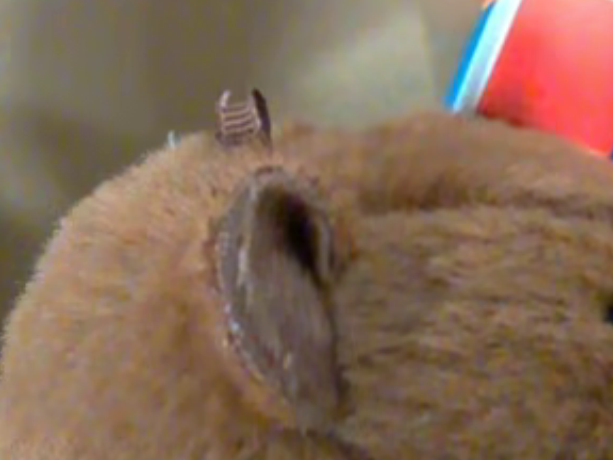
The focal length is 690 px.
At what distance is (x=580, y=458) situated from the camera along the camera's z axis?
0.203 feet

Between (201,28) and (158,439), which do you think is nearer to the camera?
(158,439)

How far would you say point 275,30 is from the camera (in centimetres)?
17.4

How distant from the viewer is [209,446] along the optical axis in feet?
0.205

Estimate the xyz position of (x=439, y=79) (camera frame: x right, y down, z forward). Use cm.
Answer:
(3.2, -3.6, 17.2)

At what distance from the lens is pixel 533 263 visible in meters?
0.067

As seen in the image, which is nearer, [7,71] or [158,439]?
[158,439]

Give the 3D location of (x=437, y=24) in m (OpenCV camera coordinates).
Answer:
(0.031, -0.049, 0.170)

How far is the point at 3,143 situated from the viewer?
0.185m

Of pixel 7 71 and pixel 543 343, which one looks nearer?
pixel 543 343

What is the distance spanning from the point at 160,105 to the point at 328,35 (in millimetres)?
46

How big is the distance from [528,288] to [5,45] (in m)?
0.162

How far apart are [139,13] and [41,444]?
135 mm

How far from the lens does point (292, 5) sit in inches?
6.79

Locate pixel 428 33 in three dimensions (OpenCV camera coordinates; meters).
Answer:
(0.029, -0.047, 0.170)

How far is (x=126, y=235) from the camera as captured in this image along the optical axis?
0.074m

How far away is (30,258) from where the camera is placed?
0.190 m

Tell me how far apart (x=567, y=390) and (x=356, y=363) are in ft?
0.063

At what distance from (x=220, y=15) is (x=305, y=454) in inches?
5.37

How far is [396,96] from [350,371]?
12.0 centimetres

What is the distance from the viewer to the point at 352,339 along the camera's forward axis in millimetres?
66
